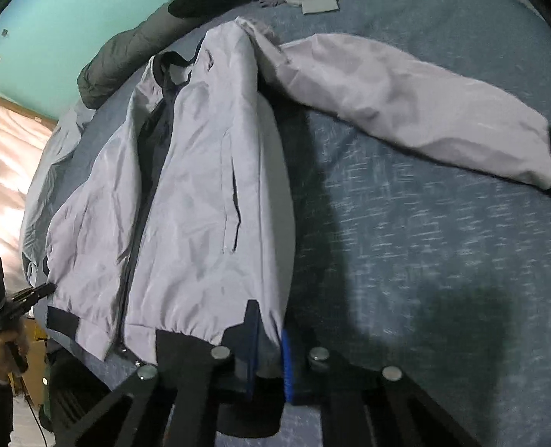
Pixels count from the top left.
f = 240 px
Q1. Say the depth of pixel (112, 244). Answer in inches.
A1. Approximately 11.1 in

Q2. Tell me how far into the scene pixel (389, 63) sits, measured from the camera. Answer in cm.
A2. Approximately 17.8 cm

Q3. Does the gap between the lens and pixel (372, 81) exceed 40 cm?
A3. No

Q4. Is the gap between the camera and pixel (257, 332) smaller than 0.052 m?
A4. No

